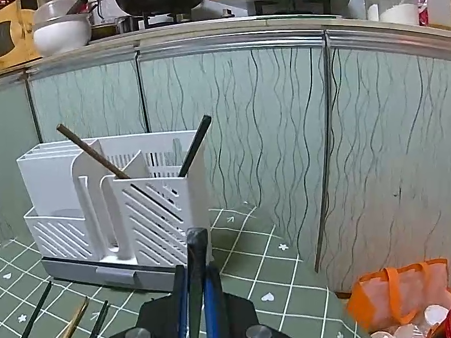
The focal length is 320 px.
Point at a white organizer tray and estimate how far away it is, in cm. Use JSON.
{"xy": [88, 215], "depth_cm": 37.0}
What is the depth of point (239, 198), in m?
0.803
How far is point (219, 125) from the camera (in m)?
0.729
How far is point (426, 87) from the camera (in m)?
0.476
